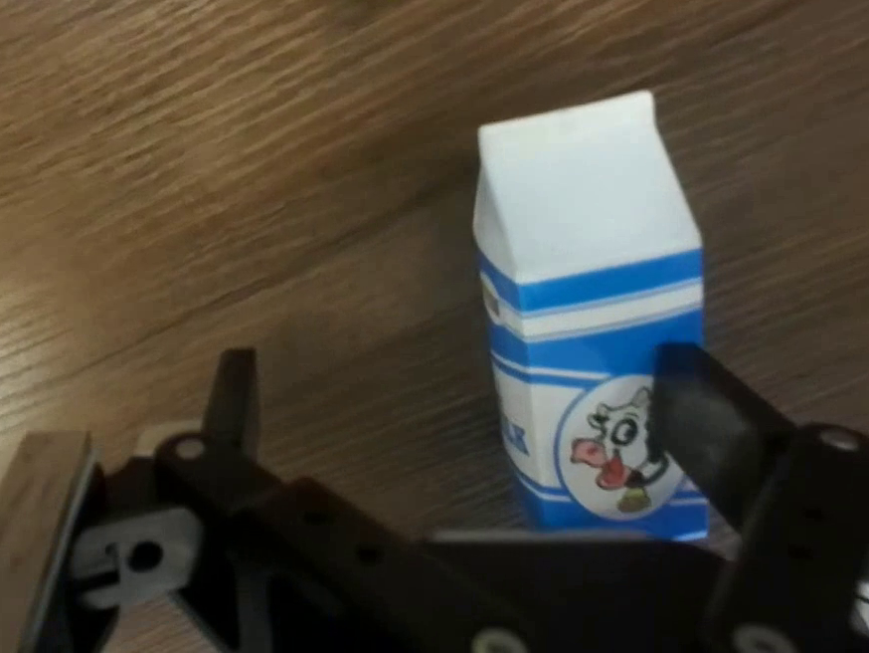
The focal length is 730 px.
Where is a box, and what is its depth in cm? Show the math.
Position in the image: (602, 324)
Opposite edges: (490, 340), (702, 311)
Apparent span = sqrt((702 - 490)^2 + (340 - 311)^2) = 214 px
Physical span: about 4.3 cm
Depth = focal length * physical span / apparent span = 730 * 4.3 / 214 = 14.7 cm
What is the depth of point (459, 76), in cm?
17.3
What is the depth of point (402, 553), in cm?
8.5
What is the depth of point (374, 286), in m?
0.19
